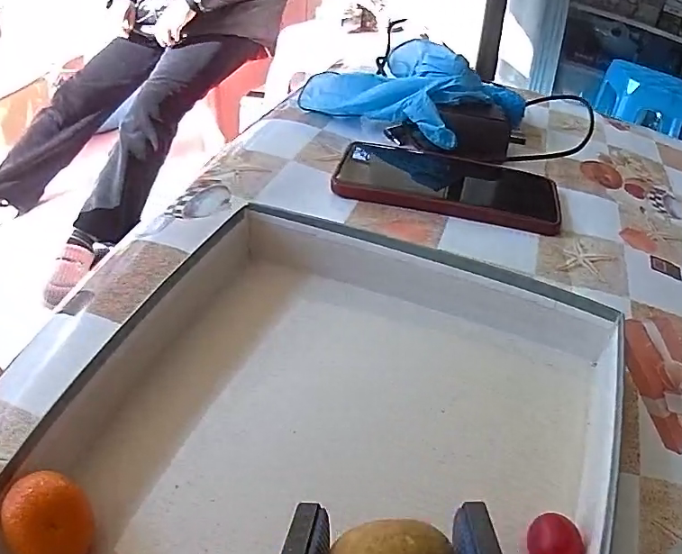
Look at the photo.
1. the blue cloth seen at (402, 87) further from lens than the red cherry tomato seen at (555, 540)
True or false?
true
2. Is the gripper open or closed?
The gripper is open, with its two fingers spread apart.
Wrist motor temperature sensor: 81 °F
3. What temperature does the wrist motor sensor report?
The wrist motor sensor reports 81 °F.
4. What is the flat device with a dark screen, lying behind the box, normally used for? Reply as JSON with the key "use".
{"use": "making calls, sending messages and running apps"}
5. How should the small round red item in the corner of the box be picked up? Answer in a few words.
Gently, with a light grip.
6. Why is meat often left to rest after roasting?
Resting lets the juices settle back through the meat, so less runs out when it is cut.
